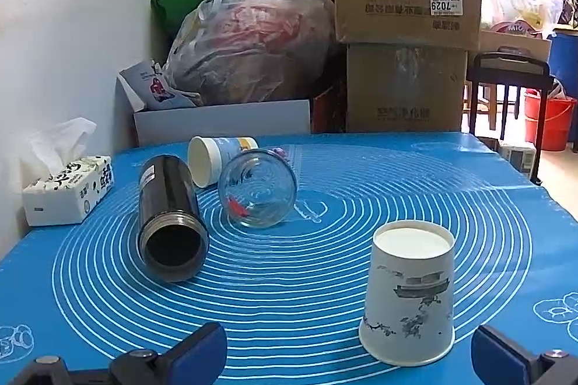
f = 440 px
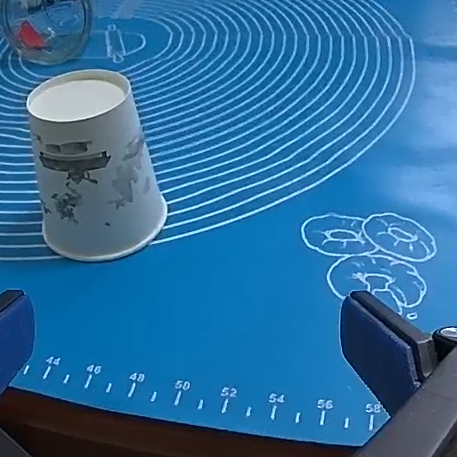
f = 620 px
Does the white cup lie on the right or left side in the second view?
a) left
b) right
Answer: a
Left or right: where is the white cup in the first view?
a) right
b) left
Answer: a
